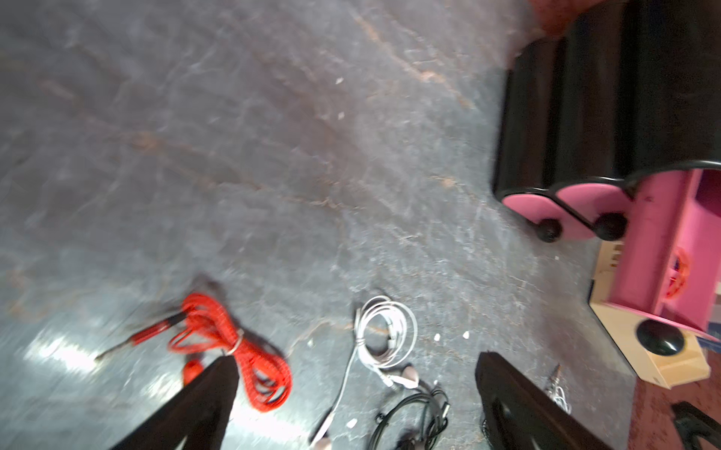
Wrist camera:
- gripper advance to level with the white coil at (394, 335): 0.105 meters
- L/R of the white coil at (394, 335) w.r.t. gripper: right
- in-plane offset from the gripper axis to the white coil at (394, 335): right 0.034 meters; down 0.108 meters
